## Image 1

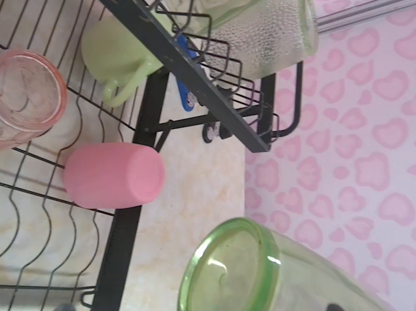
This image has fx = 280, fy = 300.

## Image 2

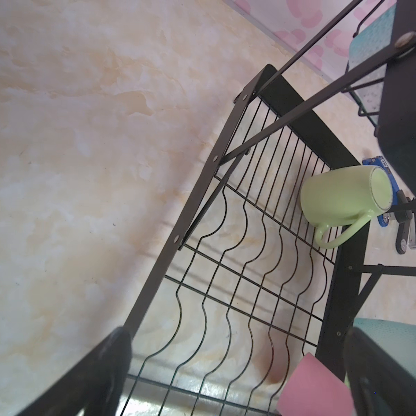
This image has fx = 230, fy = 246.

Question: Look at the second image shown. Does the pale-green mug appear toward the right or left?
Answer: right

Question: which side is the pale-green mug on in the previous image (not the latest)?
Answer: left

